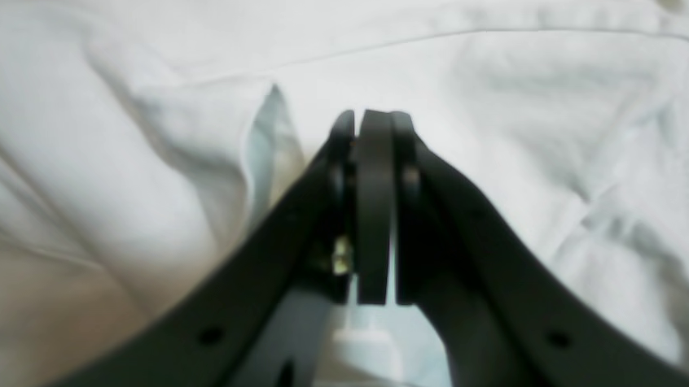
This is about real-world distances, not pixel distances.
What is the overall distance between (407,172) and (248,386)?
2.03 inches

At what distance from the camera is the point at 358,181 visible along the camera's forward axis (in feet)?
0.298

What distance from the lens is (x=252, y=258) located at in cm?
7.4

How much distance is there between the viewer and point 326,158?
100 mm

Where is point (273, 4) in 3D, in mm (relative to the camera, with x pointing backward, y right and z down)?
(-173, -27, -73)

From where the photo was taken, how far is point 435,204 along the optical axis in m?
0.086

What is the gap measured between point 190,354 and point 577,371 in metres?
0.046

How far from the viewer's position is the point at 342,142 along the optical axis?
0.104 m

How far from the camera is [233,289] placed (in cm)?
6.8

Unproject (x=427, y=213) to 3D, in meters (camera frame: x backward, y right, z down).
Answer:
(-0.088, 0.017, 0.004)

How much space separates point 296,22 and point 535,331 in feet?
0.484

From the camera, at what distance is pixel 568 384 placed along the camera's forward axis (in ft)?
0.159

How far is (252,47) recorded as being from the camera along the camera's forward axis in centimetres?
16.5

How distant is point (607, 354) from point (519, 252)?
21 millimetres

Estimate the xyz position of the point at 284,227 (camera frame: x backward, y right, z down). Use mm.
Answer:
(-82, -10, 6)

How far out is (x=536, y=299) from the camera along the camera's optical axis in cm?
6.2
